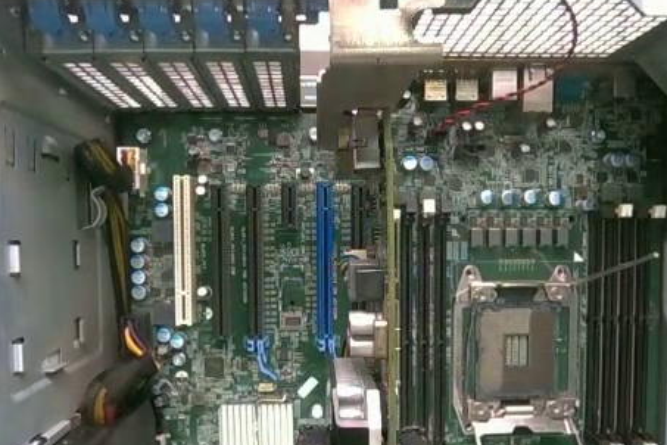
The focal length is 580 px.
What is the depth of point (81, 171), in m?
0.29
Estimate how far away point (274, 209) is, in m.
0.34
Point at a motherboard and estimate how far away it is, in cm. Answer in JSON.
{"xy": [523, 202], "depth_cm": 34.4}
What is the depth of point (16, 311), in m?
0.23
